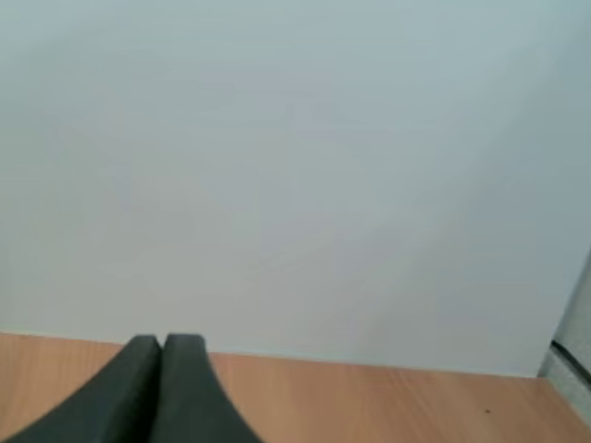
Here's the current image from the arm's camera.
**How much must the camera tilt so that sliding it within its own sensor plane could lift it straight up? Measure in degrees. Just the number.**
23

